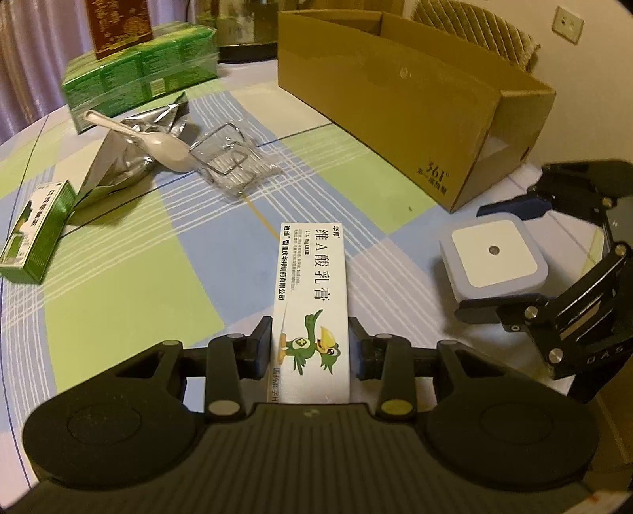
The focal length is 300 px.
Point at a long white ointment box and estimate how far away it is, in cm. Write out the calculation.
Position in the image: (313, 293)
Edge pixels: (272, 313), (347, 313)
Size in the image = 347 - 272 = 75 px
Physical size ≈ 3.7 cm
Depth = focal length × physical size / size in the image = 300 × 3.7 / 75 = 14.8 cm
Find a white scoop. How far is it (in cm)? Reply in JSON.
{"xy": [158, 144], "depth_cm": 24.2}
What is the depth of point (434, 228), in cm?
24.5
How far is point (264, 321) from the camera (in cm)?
14.2
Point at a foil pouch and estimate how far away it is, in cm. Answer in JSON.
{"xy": [131, 158], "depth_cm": 23.4}
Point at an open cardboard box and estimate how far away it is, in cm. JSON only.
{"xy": [396, 95], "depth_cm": 23.8}
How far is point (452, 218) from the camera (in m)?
0.255
